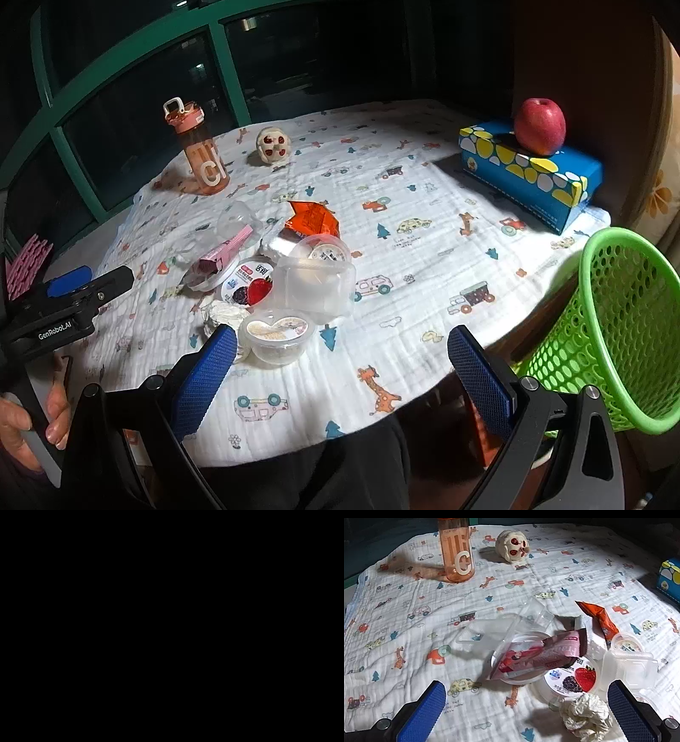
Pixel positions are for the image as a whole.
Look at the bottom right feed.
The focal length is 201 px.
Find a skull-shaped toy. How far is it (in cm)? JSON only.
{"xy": [512, 546], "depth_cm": 48.3}
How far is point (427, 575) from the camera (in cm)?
48.2
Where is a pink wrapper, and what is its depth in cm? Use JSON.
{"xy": [542, 657], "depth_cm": 22.5}
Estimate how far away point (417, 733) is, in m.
0.073
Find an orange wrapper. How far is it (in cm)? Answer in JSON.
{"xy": [600, 616], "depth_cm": 29.7}
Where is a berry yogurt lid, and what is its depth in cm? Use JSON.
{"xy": [572, 678], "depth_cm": 26.1}
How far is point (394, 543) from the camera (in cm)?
51.9
